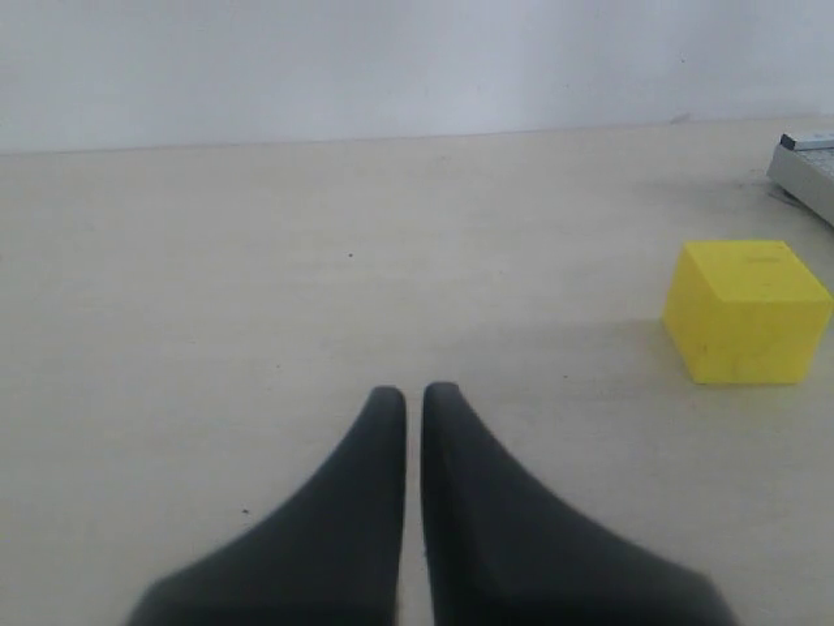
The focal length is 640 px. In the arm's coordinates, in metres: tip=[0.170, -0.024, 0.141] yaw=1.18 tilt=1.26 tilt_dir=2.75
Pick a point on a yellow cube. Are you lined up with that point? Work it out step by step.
Yellow cube: pixel (749, 314)
Where the gripper would land if lowered straight down: below the image
Offset right in the image ≈ 0.180 m
Offset up in the image ≈ 0.186 m
Image right, in the arm's axes = (cos(yaw), sin(yaw)) = (cos(1.18), sin(1.18)) = (0.381, 0.925)
Image up, in the arm's axes = (-sin(yaw), cos(yaw)) = (-0.925, 0.381)
Move = offset right * image right + offset up * image up = 0.180 * (0.381, 0.925) + 0.186 * (-0.925, 0.381) = (-0.103, 0.237) m
Goal = tip + move = (0.170, -0.024) + (-0.103, 0.237) = (0.067, 0.213) m
Distance to move = sqrt((-0.103)^2 + 0.237^2) = 0.258 m
Lined up (within 0.02 m)? 0.258 >= 0.02, so no
